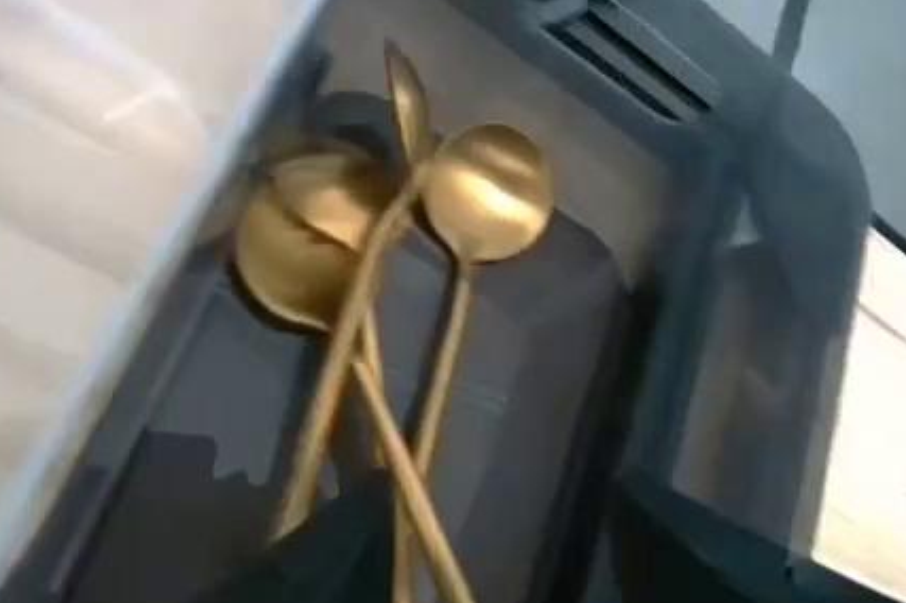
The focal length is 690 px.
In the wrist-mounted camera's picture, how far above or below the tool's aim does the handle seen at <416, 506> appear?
Down by 3.0 centimetres
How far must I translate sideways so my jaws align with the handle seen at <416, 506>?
Left by 1.8 centimetres
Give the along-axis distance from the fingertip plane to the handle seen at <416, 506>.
4.4 centimetres
